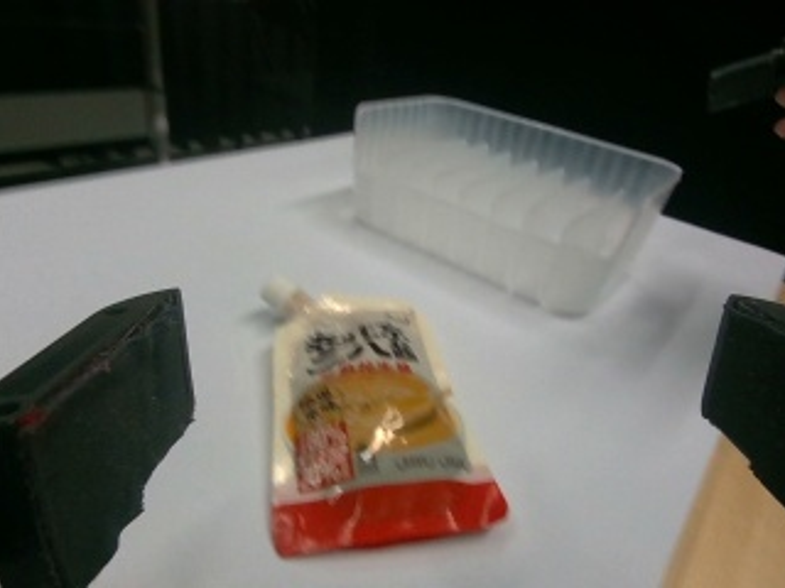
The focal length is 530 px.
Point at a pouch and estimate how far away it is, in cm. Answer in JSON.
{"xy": [369, 425], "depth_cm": 23.4}
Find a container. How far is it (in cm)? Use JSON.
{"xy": [516, 194], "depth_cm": 38.7}
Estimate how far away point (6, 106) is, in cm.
146.5
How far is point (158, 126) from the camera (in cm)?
174.0
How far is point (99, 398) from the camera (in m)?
0.07
